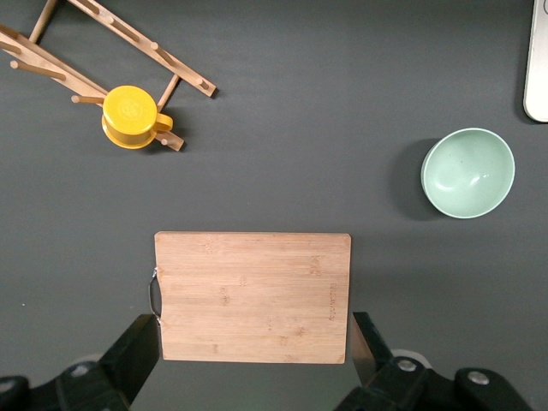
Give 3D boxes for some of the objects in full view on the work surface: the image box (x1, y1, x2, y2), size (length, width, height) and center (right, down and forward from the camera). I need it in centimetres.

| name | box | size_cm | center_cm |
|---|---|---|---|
| light green bowl | [421, 128, 515, 218] | [12.9, 12.2, 5.0] | [29.9, -4.9, 51.6] |

